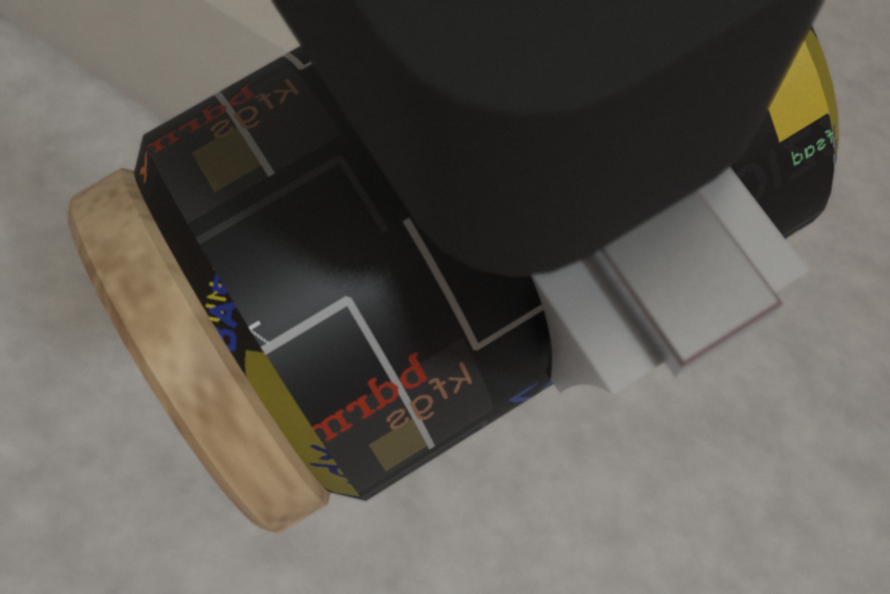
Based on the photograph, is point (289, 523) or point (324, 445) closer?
point (324, 445)

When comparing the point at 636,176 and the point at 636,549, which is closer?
the point at 636,176

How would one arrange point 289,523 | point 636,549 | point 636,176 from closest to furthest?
point 636,176 < point 289,523 < point 636,549

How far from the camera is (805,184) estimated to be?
214 millimetres

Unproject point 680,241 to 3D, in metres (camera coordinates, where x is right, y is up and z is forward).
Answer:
(0.027, 0.006, 0.126)

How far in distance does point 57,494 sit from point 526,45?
4.528ft

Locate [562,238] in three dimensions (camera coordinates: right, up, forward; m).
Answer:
(0.012, 0.006, 0.115)

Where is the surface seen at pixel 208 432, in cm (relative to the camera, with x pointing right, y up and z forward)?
(-4.1, -2.4, 19.2)

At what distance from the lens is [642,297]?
124 mm

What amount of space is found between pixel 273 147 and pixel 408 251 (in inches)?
1.20

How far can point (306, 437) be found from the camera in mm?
197

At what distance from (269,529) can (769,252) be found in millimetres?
121

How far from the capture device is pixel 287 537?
4.543 ft

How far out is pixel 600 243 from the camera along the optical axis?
12.3cm

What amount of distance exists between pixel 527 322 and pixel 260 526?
66 millimetres

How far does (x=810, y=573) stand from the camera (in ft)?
5.00

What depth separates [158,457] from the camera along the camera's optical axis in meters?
1.42

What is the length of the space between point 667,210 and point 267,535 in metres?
1.31

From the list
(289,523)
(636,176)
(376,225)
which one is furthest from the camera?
(289,523)

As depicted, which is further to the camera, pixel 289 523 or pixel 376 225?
pixel 289 523

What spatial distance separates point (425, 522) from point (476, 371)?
4.168ft

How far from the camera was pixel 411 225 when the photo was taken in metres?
0.19

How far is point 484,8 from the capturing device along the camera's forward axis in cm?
8.8
